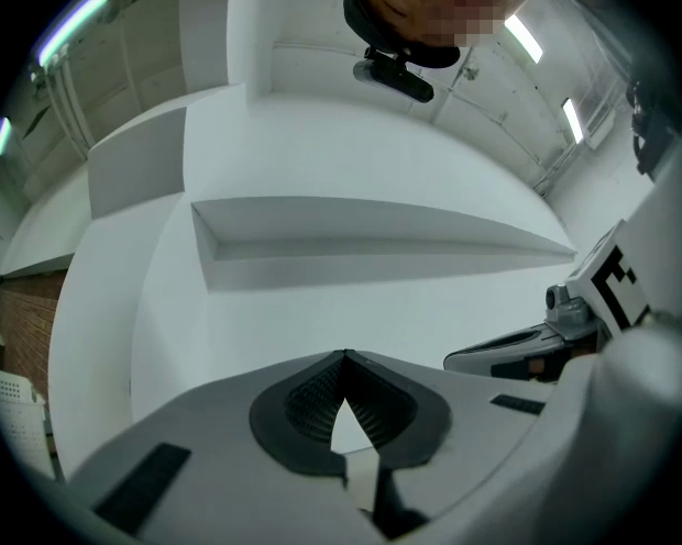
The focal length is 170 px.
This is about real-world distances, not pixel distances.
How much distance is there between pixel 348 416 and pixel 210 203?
55.2 cm

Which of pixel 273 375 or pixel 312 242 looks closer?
pixel 273 375

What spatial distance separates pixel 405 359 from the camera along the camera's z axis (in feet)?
1.22

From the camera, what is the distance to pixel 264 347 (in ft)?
1.05

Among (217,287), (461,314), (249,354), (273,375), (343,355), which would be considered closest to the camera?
(273,375)

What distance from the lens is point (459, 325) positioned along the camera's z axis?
44.3 centimetres

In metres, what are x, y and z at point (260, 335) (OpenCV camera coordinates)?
(-0.177, 0.139, 0.331)

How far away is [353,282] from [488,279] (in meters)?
0.60

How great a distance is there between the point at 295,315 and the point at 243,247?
23.9cm

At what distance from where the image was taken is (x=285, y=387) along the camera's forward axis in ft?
0.20

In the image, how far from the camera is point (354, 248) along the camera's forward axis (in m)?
0.48

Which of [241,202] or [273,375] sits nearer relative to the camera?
[273,375]

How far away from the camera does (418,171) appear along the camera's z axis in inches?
17.26

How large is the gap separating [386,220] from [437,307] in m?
0.30

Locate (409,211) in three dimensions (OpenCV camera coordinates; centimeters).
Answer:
(18.5, -16.4, 41.3)

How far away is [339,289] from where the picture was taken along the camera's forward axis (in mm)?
418

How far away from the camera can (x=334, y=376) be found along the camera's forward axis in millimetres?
92

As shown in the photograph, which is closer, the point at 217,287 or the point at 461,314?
the point at 217,287

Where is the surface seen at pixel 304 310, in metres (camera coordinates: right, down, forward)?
(-0.086, 0.089, 0.377)

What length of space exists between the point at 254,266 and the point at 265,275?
40mm

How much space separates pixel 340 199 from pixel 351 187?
0.152 feet

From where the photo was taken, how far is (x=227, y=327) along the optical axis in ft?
1.05

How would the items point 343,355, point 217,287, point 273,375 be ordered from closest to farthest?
point 273,375
point 343,355
point 217,287
